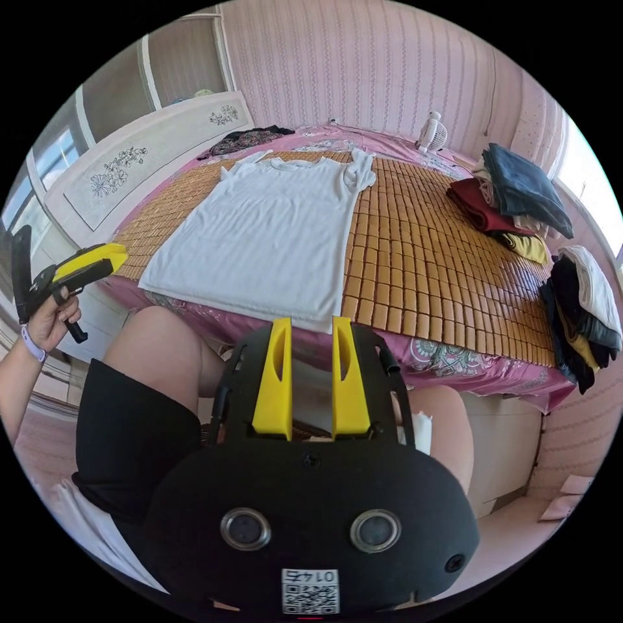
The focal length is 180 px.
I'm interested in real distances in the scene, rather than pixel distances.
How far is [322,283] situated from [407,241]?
226 mm

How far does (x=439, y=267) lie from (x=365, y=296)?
189mm

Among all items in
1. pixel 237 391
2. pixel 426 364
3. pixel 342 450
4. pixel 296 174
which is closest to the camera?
pixel 342 450

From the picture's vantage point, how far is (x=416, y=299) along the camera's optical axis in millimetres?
282

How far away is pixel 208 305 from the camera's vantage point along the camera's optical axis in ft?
1.053

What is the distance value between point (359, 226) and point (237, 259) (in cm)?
27.6

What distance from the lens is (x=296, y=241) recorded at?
13.62 inches

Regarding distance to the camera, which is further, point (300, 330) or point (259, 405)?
point (300, 330)

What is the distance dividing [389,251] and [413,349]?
198 millimetres

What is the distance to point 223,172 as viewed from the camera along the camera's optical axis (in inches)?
21.22

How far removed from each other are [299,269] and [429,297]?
0.239 m

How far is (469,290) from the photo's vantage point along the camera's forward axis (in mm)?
283

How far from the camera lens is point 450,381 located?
312 mm

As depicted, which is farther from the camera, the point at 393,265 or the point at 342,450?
the point at 393,265

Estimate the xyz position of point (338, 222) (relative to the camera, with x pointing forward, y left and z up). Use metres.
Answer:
(0.370, -0.062, 0.209)

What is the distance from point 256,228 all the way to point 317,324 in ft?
0.894

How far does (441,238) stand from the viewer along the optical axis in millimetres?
348

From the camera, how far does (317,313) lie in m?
0.276

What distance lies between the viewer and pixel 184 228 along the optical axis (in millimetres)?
413

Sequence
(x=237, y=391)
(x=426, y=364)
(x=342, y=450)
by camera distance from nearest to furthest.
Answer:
(x=342, y=450) < (x=237, y=391) < (x=426, y=364)

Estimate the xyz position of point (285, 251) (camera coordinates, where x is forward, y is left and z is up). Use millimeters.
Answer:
(335, 49, 126)

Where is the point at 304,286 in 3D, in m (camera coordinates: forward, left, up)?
(0.296, 0.011, 0.050)

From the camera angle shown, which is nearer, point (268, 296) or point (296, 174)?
point (268, 296)
